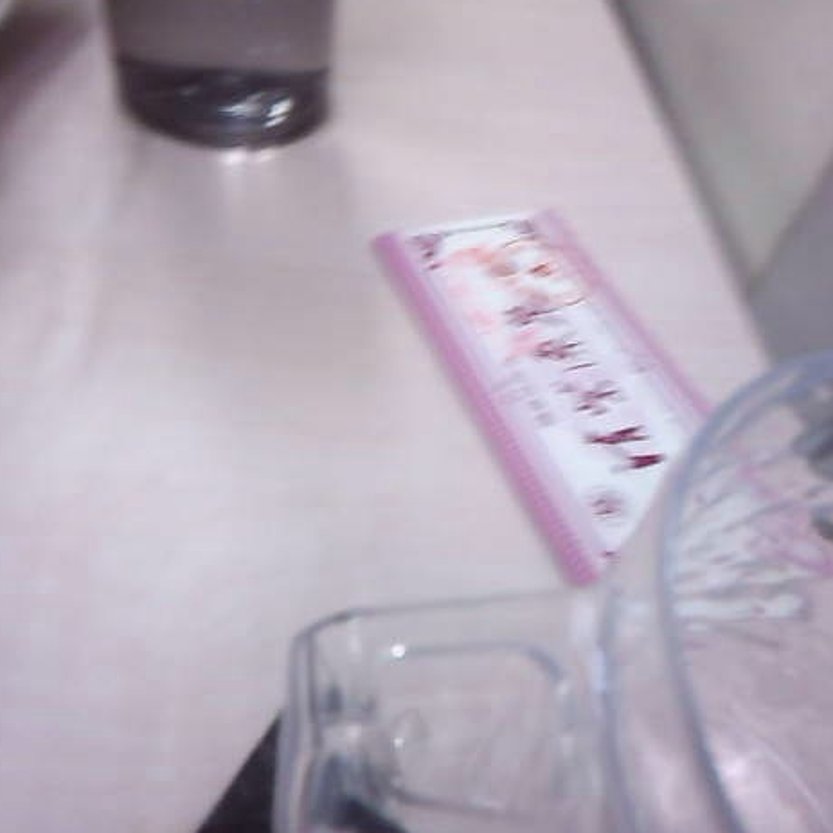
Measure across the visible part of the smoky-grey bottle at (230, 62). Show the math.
Real size ≈ 6.6 cm
Endpoints: (116, 62), (330, 62)
Apparent size = 330 - 116 = 214 px
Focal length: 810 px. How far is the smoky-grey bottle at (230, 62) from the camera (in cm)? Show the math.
Distance = focal length · real size / apparent size = 810 · 6.6 / 214 = 25.0 cm
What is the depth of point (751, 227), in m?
0.301
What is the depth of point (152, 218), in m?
0.231
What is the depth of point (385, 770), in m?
0.147
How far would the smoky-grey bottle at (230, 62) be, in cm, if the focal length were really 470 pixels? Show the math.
Distance = focal length · real size / apparent size = 470 · 6.6 / 214 = 14.5 cm
